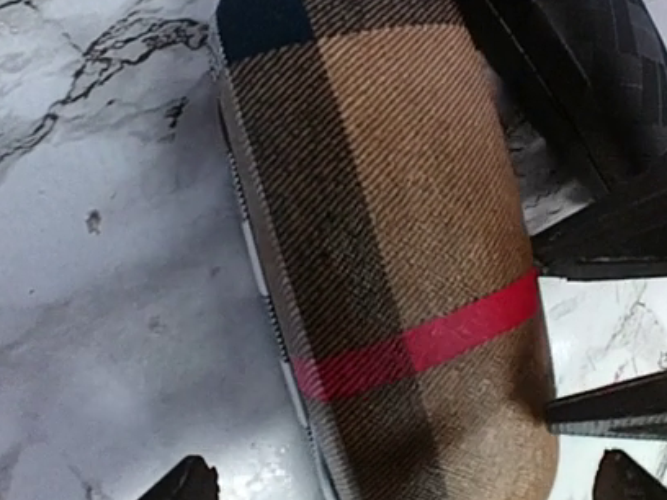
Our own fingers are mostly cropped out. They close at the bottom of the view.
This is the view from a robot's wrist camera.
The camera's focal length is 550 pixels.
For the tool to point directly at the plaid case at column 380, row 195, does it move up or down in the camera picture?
Up.
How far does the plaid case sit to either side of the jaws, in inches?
Left 0.2 inches.
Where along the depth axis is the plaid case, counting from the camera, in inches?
4.1 inches.
